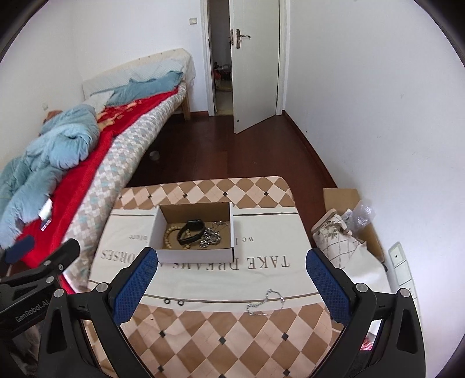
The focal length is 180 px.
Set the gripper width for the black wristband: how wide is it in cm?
7.7
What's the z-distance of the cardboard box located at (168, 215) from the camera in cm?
44.2
